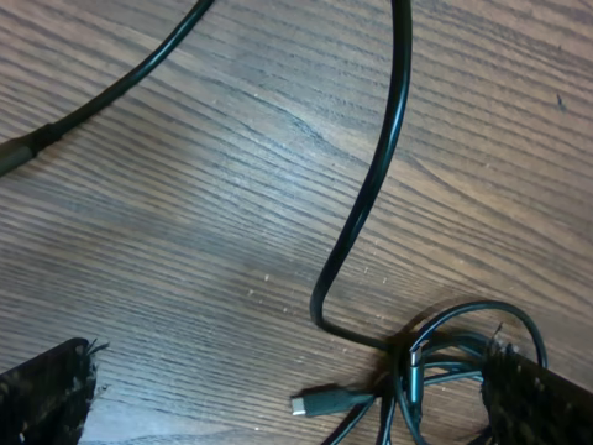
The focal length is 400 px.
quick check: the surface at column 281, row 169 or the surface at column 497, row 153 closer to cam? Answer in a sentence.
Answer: The surface at column 281, row 169 is nearer.
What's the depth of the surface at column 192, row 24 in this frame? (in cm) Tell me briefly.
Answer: Somewhere near 17.7 cm.
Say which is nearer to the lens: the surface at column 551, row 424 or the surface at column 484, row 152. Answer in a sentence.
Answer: The surface at column 551, row 424 sits closer.
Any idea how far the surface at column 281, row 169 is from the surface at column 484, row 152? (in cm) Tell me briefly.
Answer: Close to 11.7 cm.
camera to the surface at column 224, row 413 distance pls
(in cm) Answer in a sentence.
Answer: Its depth is about 20.2 cm.
